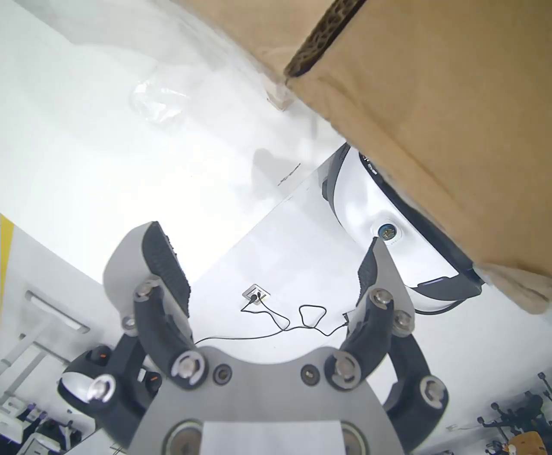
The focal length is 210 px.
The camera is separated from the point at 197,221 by 28.1 cm.
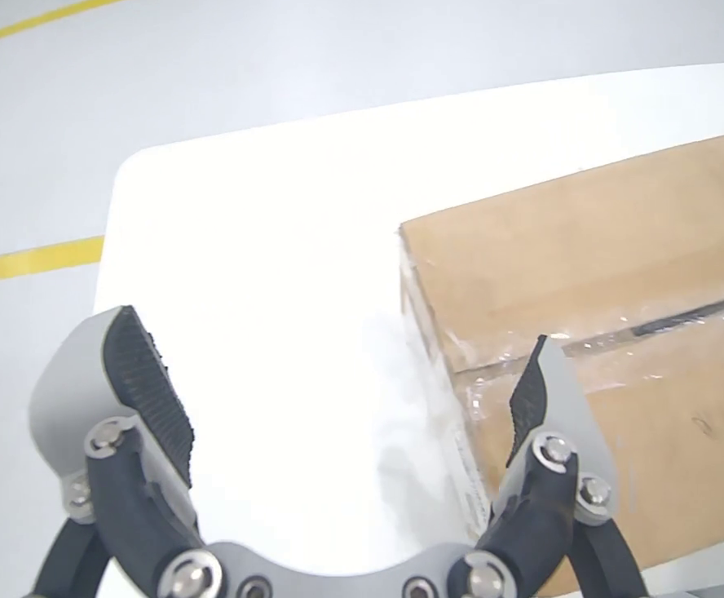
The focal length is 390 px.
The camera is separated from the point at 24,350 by 113.5 cm.
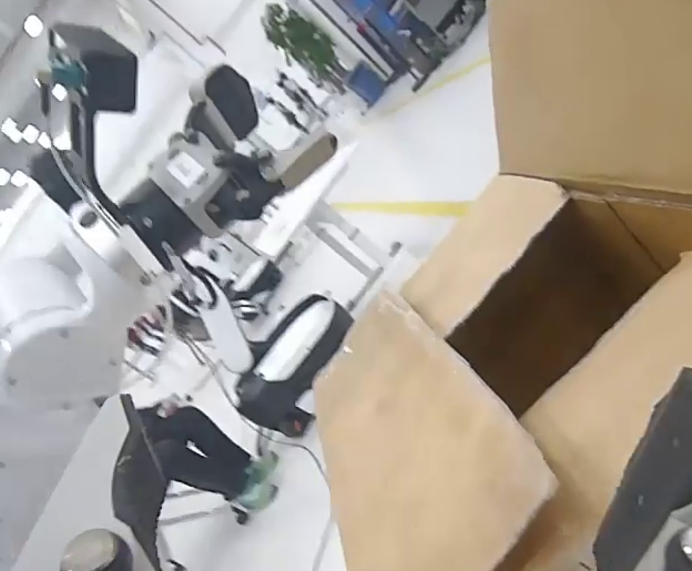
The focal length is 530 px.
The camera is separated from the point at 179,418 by 216.8 cm.
